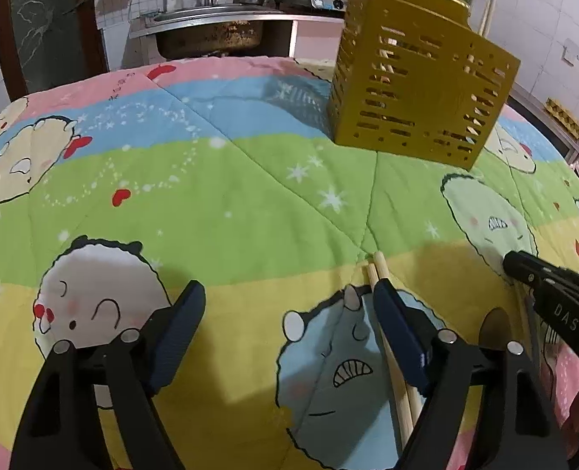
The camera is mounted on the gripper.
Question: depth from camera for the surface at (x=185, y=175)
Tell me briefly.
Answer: Estimated at 16 cm.

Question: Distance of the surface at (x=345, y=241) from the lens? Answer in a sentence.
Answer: The surface at (x=345, y=241) sits about 15 cm away.

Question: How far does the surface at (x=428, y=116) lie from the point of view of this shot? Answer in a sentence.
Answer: That's 18 cm.

